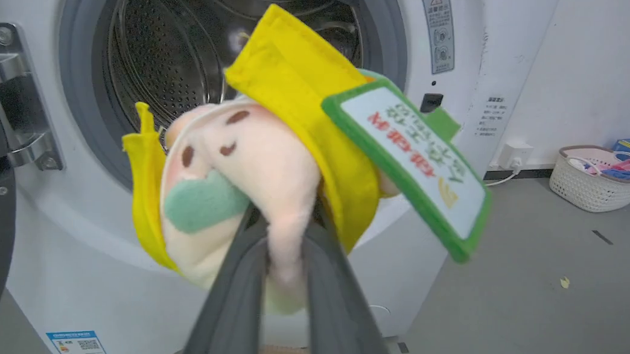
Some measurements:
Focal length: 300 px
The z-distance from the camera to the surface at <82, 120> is 27 cm.
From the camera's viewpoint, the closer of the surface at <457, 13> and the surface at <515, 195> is the surface at <457, 13>.
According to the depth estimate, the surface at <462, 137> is 35 cm from the camera.
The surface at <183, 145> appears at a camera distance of 10 cm.
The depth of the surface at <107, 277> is 36 cm.
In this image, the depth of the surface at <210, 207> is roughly 9 cm.
